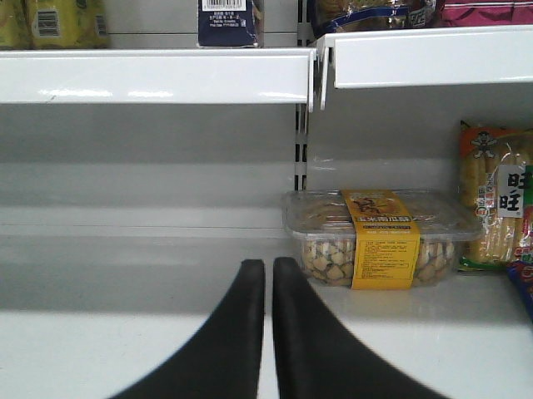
<question>Quick one: is the yellow label under 4.4 cm wide? Return a boolean.</question>
<answer>false</answer>
<question>What's the range from the camera to the snack bag in centimeters? Tell me briefly.</question>
<answer>Maybe 55.4 cm.</answer>
<question>At what distance from the camera does the yellow label appear in centimeters? Answer in a sentence.</question>
<answer>It's roughly 48.3 cm from the lens.</answer>
